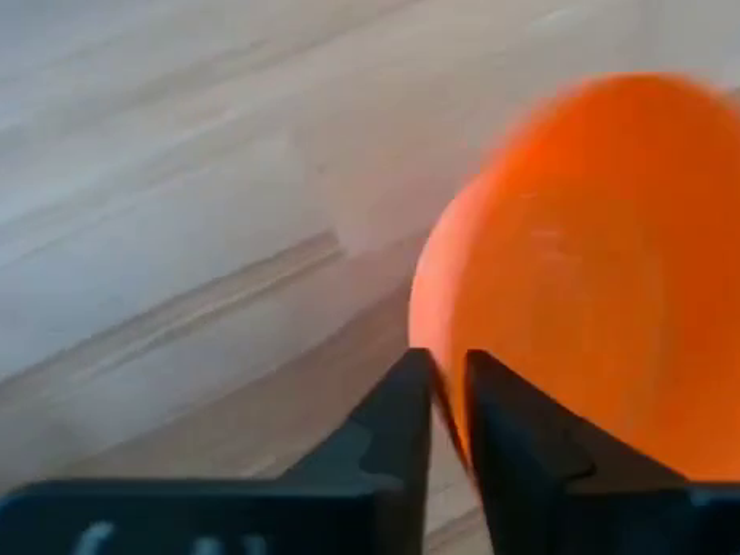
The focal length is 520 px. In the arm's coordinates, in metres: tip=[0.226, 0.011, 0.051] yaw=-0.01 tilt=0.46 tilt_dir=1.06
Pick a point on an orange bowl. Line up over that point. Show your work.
Orange bowl: at (624, 263)
Where the gripper would land: (393, 356)
Offset right in the image ≈ 0.068 m
Offset up in the image ≈ 0.030 m
Image right, in the arm's axes = (cos(yaw), sin(yaw)) = (cos(-0.01), sin(-0.01)) = (1.000, -0.010)
Image up, in the arm's axes = (-sin(yaw), cos(yaw)) = (0.010, 1.000)
Move = offset right × image right + offset up × image up = 0.068 × (1.000, -0.010) + 0.030 × (0.010, 1.000) = (0.068, 0.029) m
Target = tip + move = (0.226, 0.011) + (0.068, 0.029) = (0.294, 0.040) m
Length of the move = √(0.068² + 0.029²) = 0.074 m
Lined up to begin with (within 0.02 m)? 0.074 ≥ 0.02, so no
